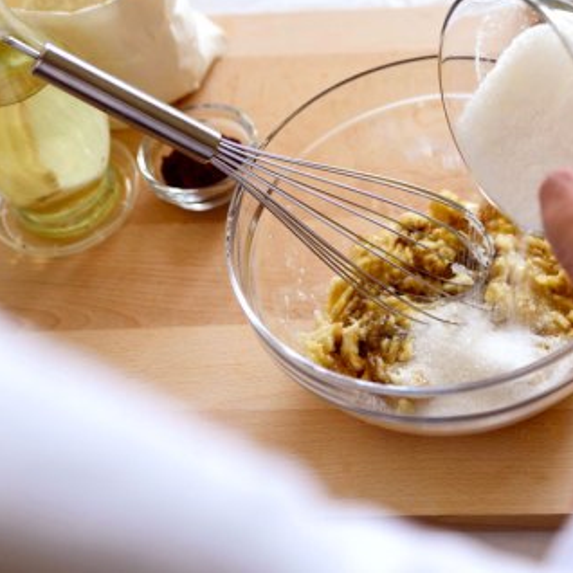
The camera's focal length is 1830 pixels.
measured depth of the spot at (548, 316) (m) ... 0.936
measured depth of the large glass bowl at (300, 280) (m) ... 1.006
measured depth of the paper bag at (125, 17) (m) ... 1.049
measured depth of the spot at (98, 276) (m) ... 1.036
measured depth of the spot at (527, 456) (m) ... 0.928
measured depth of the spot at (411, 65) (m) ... 1.073
